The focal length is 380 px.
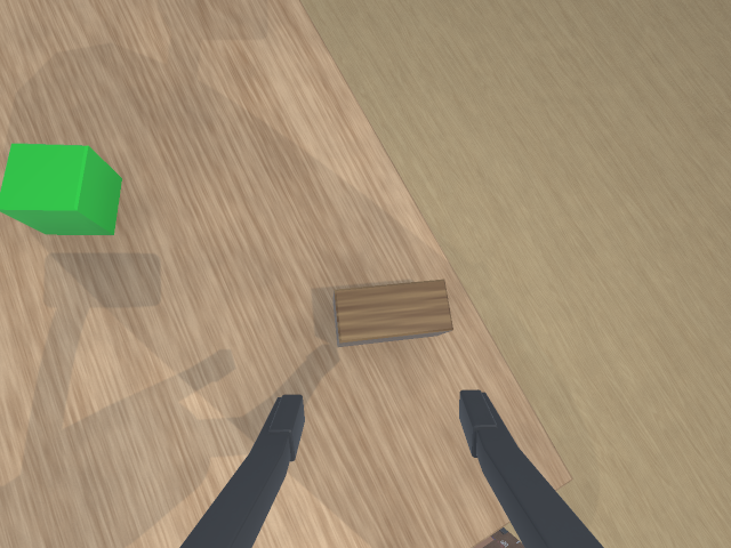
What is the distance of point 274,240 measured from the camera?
302 millimetres

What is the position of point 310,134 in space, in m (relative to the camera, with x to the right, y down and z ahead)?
(-0.048, -0.120, 0.329)

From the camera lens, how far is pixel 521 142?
1395 millimetres

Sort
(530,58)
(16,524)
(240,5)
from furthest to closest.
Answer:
(530,58) → (240,5) → (16,524)

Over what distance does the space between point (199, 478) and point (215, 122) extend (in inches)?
10.73

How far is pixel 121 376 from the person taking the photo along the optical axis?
0.873ft

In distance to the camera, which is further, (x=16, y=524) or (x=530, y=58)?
(x=530, y=58)

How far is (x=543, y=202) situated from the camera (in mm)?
1340

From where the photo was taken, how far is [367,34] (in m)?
1.448

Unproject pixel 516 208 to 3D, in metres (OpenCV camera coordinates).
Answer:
(0.522, -0.227, 1.323)

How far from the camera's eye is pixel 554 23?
1.559 meters

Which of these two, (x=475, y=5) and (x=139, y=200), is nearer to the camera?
(x=139, y=200)

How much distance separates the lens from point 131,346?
0.272m

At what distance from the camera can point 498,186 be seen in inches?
52.68

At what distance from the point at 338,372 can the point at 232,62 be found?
0.284 metres

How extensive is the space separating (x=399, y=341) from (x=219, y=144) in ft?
0.715

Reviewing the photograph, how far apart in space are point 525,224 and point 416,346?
116.2cm

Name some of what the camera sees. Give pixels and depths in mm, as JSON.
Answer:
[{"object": "block", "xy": [391, 312], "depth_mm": 253}, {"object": "cube", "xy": [61, 190], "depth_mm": 247}]
